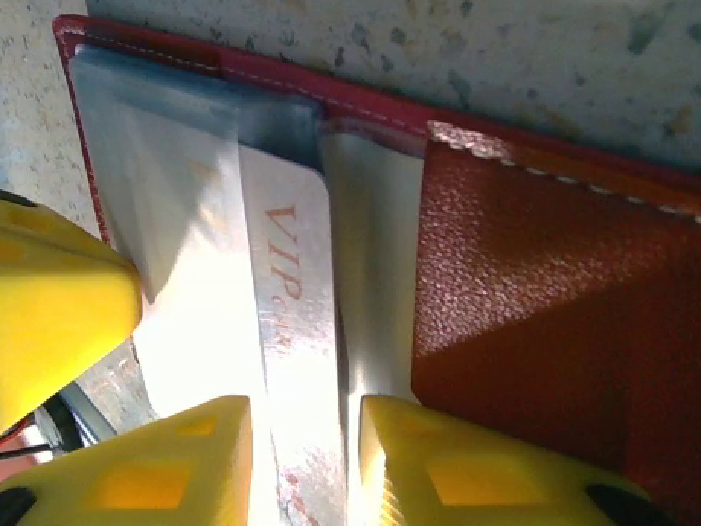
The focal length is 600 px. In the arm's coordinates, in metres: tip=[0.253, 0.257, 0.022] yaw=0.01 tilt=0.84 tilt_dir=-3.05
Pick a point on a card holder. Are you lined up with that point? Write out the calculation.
Card holder: pixel (596, 307)
Spot straight below the gripper: (324, 409)
Offset right in the picture ≈ 0.032 m
Offset up in the picture ≈ 0.037 m
Picture right, in the arm's axes = (cos(yaw), sin(yaw)) = (cos(0.01), sin(0.01)) = (1.000, 0.010)
Picture up, in the arm's axes = (-sin(yaw), cos(yaw)) = (-0.010, 1.000)
Move = offset right × picture right + offset up × picture up = 0.032 × (1.000, 0.010) + 0.037 × (-0.010, 1.000) = (0.032, 0.037) m
Goal = tip + move = (0.253, 0.257) + (0.032, 0.037) = (0.285, 0.294) m
Distance to move = √(0.032² + 0.037²) = 0.049 m
Lined up (within 0.02 m)? 0.049 ≥ 0.02, so no
